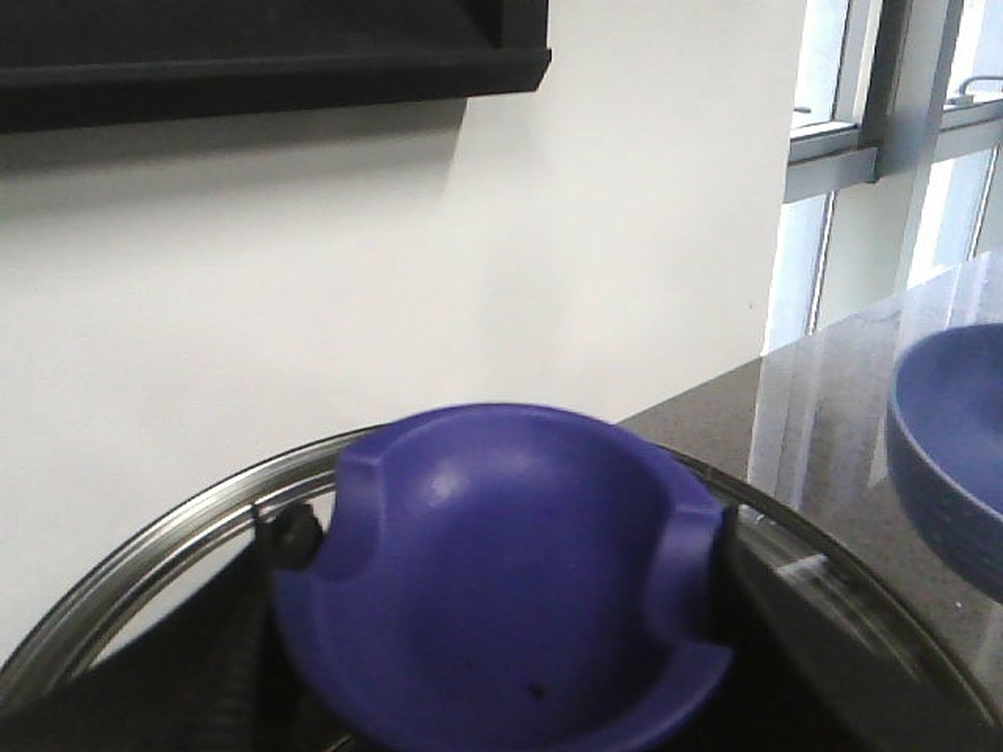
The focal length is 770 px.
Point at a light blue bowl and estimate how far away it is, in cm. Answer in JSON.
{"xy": [945, 406], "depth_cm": 36.3}
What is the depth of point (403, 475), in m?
0.11
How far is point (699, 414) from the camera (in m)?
0.71
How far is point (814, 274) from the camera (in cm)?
163.6
